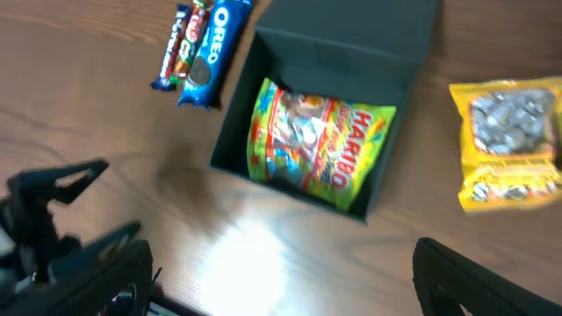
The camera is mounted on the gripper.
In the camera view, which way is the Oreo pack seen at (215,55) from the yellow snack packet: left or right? Left
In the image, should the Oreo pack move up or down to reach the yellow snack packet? Down
